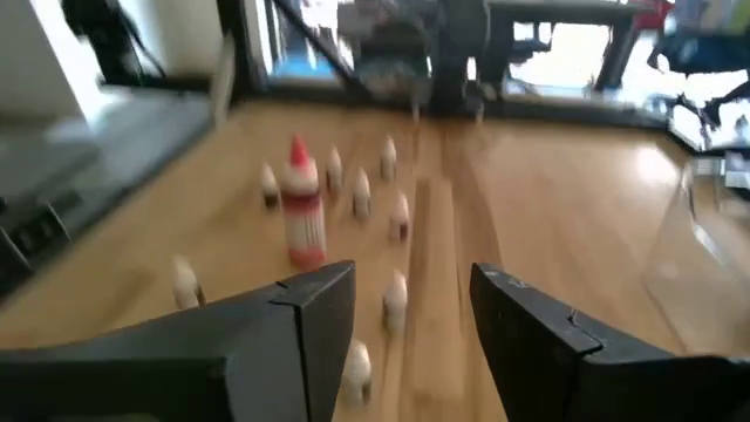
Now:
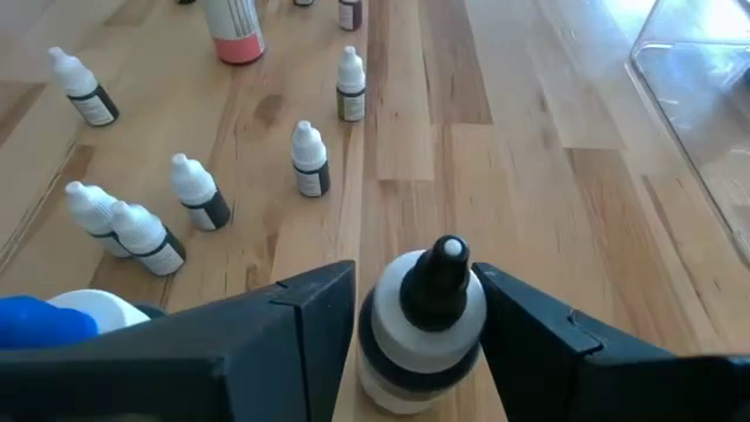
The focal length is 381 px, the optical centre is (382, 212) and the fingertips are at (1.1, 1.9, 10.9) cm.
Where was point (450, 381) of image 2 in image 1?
out of view
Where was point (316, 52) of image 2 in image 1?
[370, 258]
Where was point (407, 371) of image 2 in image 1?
out of view
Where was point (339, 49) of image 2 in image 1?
[388, 260]
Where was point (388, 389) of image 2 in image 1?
out of view
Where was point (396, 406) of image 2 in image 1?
out of view
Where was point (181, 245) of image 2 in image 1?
out of view
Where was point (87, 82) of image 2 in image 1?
[192, 285]
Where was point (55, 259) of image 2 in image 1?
out of view
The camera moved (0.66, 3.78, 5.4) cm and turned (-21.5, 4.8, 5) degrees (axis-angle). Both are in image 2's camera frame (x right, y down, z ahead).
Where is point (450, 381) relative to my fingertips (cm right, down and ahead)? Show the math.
Same point in image 1: out of view, so can't triangulate
Depth ≈ 9.3 cm
Right of the camera = (x − centre x) × depth ÷ focal length = (450 − 382) × 9.3 ÷ 381 = 1.7 cm
Down from the camera = (y − centre y) × depth ÷ focal length = (381 − 212) × 9.3 ÷ 381 = 4.1 cm
From the fingertips = (right, down, depth) − fingertips = (1.7, 4.1, 9.3) − (1.1, 1.9, 10.9) = (0.6, 2.2, -1.6) cm
Is that point where the fingertips would close? maybe
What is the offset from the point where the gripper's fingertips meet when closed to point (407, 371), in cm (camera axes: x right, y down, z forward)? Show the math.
Same point in image 1: out of view, so can't triangulate
Depth ≈ 9.1 cm
Right of the camera = (x − centre x) × depth ÷ focal length = (407 − 382) × 9.1 ÷ 381 = 0.6 cm
Down from the camera = (y − centre y) × depth ÷ focal length = (371 − 212) × 9.1 ÷ 381 = 3.8 cm
From the fingertips = (right, down, depth) − fingertips = (0.6, 3.8, 9.1) − (1.1, 1.9, 10.9) = (-0.5, 1.9, -1.8) cm
Is that point where the fingertips would close? maybe
